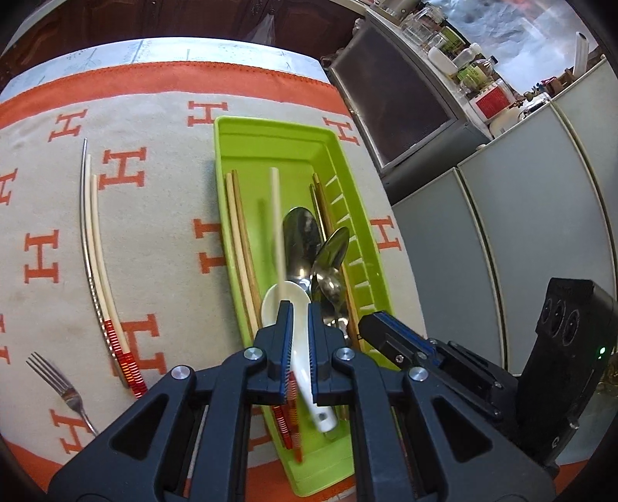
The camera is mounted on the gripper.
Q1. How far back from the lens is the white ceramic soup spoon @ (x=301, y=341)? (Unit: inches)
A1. 6.7 inches

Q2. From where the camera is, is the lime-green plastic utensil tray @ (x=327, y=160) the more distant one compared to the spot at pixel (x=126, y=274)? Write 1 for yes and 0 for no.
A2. 1

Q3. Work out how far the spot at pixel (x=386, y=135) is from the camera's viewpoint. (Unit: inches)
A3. 25.6 inches

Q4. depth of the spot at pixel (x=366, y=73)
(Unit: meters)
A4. 0.665 meters

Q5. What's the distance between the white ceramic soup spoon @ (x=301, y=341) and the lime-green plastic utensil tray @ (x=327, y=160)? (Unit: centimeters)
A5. 17.0 centimeters

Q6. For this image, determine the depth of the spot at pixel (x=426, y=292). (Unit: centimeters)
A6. 58.7 centimeters

